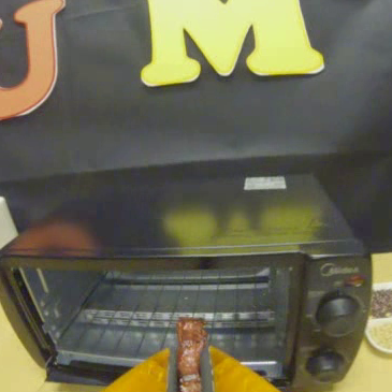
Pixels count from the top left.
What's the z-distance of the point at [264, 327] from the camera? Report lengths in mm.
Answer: 366
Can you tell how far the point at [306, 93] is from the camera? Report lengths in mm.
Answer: 607
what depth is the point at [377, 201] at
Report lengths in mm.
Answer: 637
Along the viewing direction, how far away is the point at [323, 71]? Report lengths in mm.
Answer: 590
